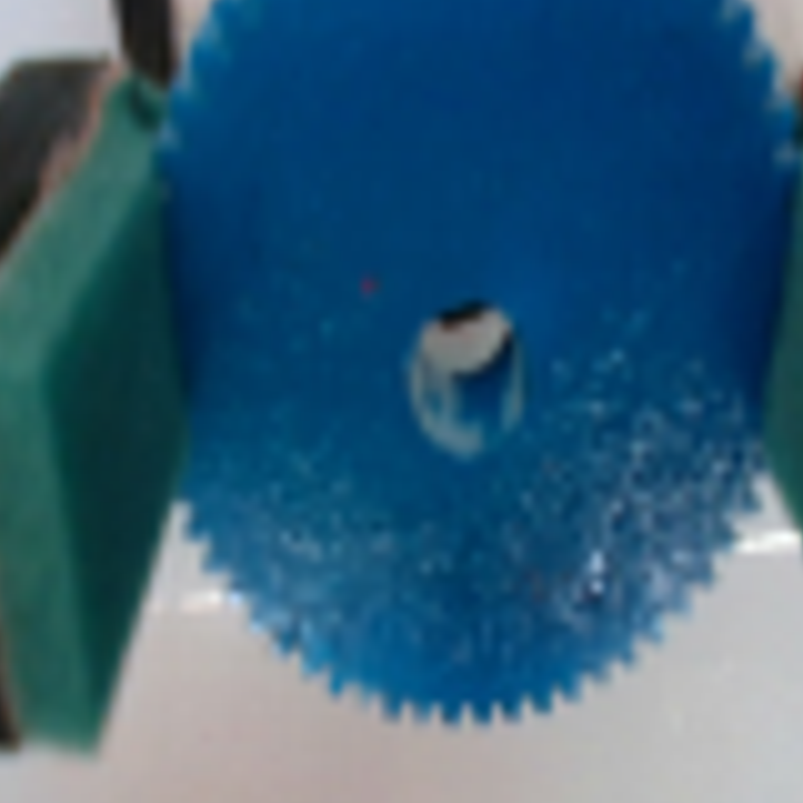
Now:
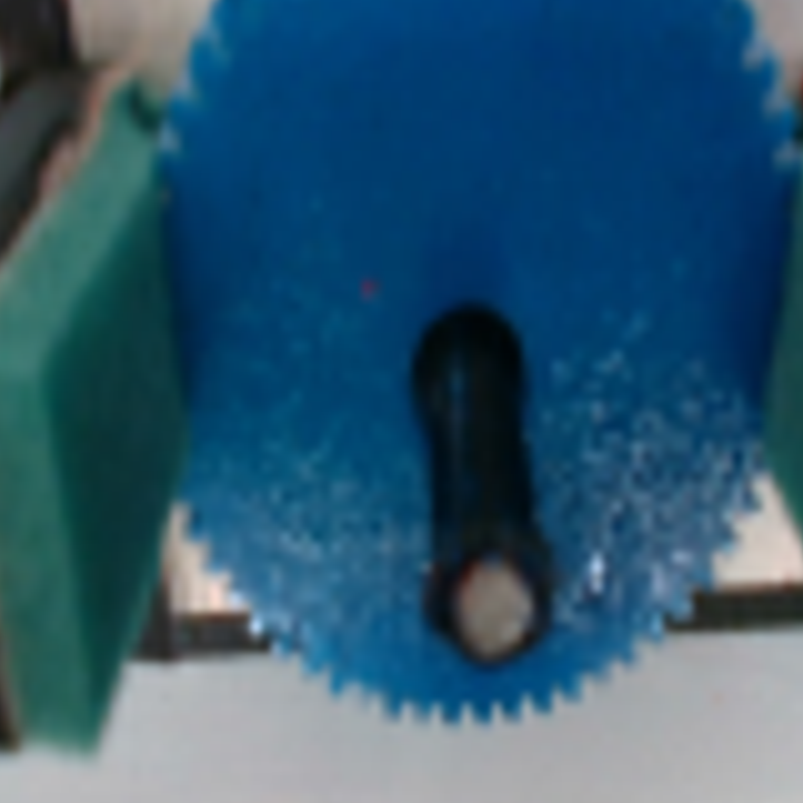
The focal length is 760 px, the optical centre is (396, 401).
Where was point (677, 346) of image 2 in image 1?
moved
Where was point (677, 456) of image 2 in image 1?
moved
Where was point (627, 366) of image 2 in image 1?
moved
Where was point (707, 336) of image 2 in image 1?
moved
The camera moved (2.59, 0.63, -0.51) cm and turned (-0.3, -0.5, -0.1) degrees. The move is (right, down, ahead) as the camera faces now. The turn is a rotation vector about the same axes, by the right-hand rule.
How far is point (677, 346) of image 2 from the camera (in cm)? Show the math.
Match in image 1: it moved, so can't triangulate
Depth ≈ 9.0 cm
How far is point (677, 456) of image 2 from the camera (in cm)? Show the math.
Match in image 1: it moved, so can't triangulate
Depth ≈ 9.6 cm
